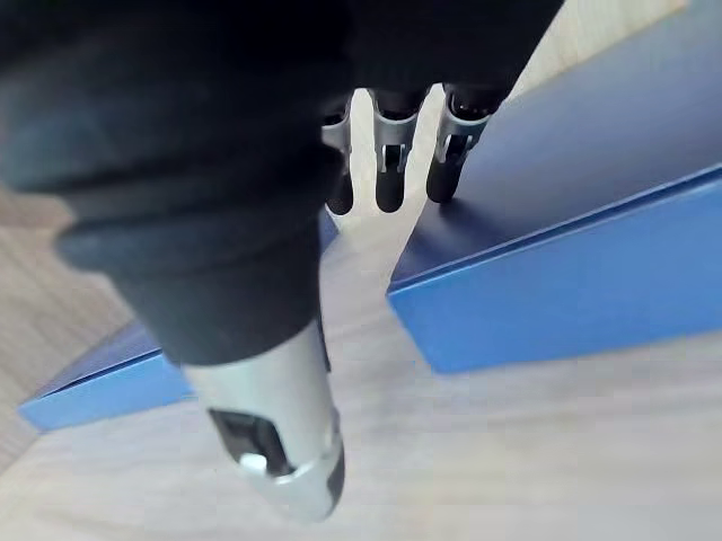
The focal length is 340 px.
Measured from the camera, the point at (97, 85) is 4 centimetres away.
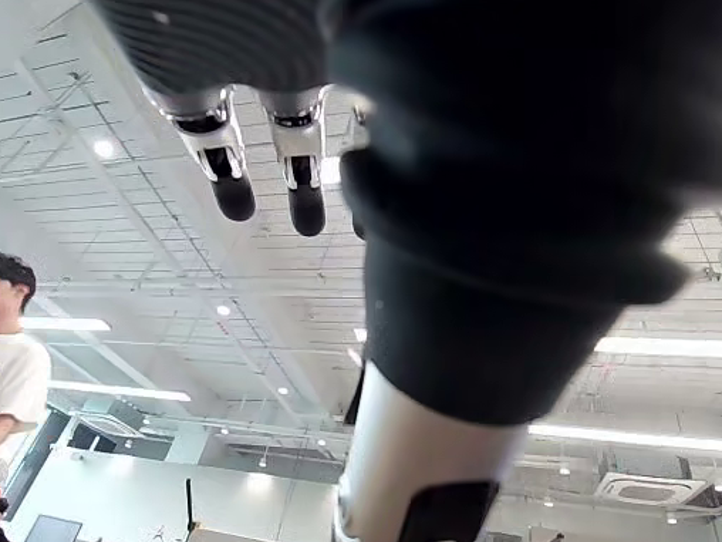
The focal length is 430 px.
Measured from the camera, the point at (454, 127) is 8 centimetres away.
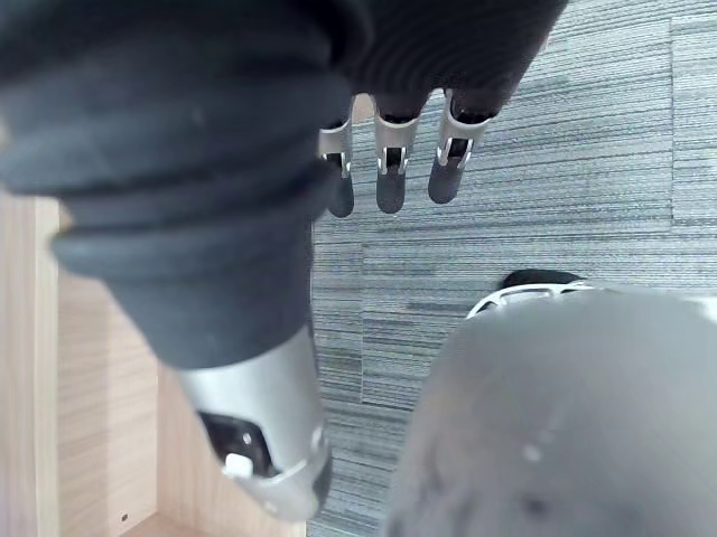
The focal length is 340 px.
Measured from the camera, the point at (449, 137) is 14 centimetres away.
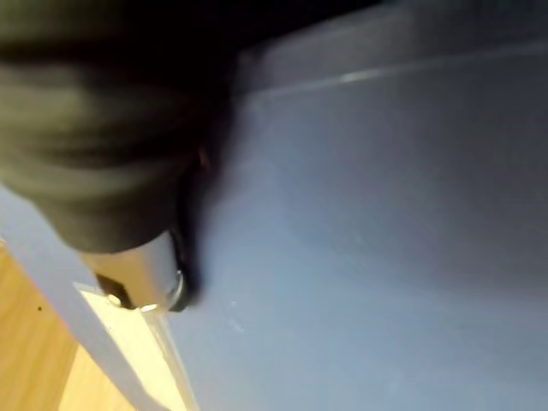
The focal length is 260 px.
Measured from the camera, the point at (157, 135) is 6 centimetres away.
